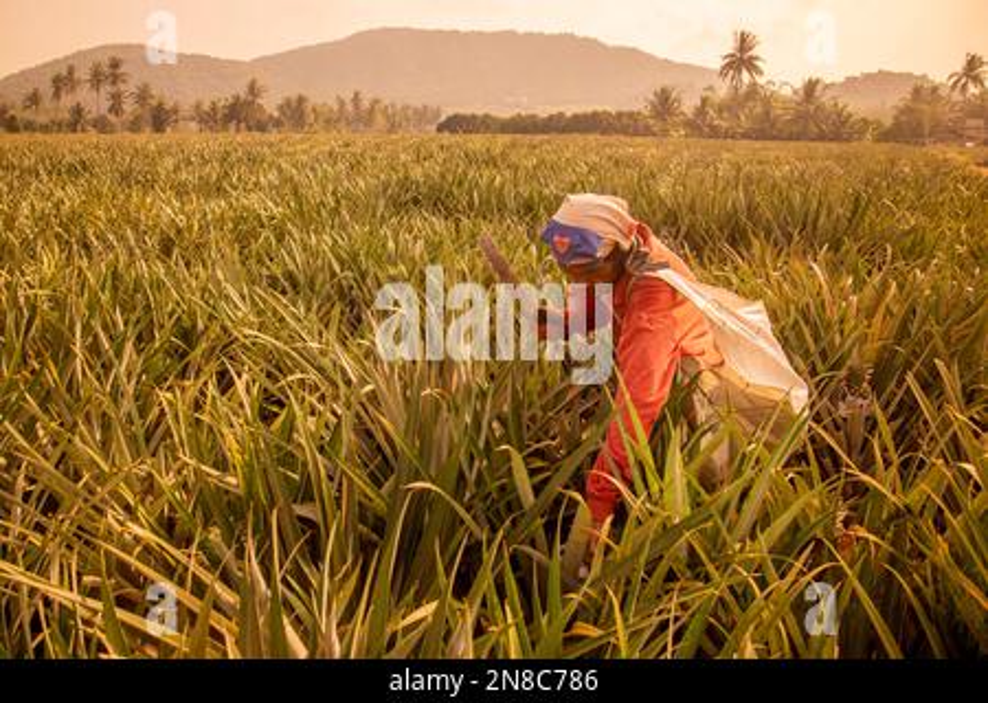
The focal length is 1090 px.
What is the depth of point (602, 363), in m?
2.940
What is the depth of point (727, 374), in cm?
290.2
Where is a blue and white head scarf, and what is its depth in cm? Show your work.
Position in the image: (589, 229)
Edges: (545, 242), (631, 216)
Size in pixels = √((631 - 545)² + (242 - 216)²) = 90 px
Actual size ≈ 23.8 cm
Distance from the camera = focal length · actual size / size in pixels = 1090 · 23.8 / 90 = 288.2 cm
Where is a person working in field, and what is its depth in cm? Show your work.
Position in the image: (633, 326)
Edges: (593, 545), (615, 198)
Size in pixels = √((615 - 593)² + (545 - 198)²) = 348 px
Actual size ≈ 92.4 cm
Distance from the camera = focal length · actual size / size in pixels = 1090 · 92.4 / 348 = 289.4 cm
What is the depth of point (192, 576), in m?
2.818
